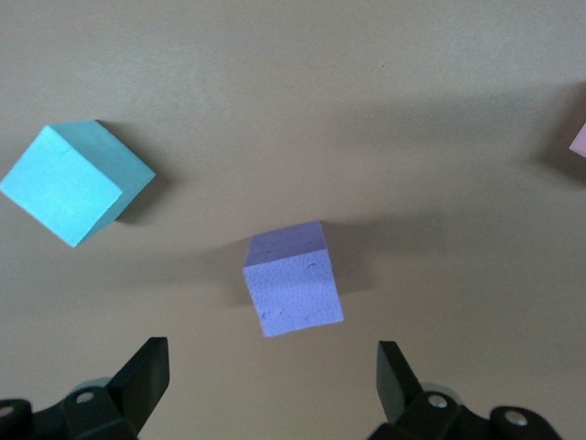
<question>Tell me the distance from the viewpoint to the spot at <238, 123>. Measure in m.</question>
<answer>0.280 m</answer>
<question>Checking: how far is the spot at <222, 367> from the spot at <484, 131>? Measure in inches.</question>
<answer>12.6 in</answer>
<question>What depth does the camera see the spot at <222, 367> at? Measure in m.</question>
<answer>0.354 m</answer>
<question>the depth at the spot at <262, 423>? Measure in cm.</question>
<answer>37.8 cm</answer>
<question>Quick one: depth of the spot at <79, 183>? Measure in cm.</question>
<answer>23.3 cm</answer>
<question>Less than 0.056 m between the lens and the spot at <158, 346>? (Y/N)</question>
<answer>N</answer>
